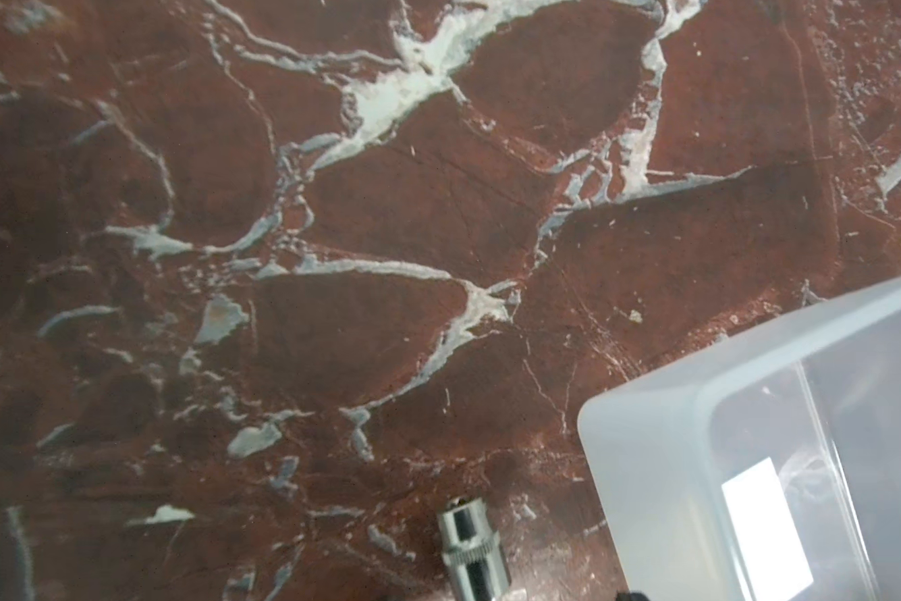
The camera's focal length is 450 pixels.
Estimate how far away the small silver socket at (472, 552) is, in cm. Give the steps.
Physical span ~ 1.7 cm
Edge pixels: (443, 560), (500, 546)
Apparent span = sqrt((500 - 443)**2 + (560 - 546)**2) = 59 px
Distance from the camera = focal length * physical span / apparent span = 450 * 1.7 / 59 = 13.0 cm
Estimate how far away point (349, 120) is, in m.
0.135
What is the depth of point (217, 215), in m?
0.125
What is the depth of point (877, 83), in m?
0.189
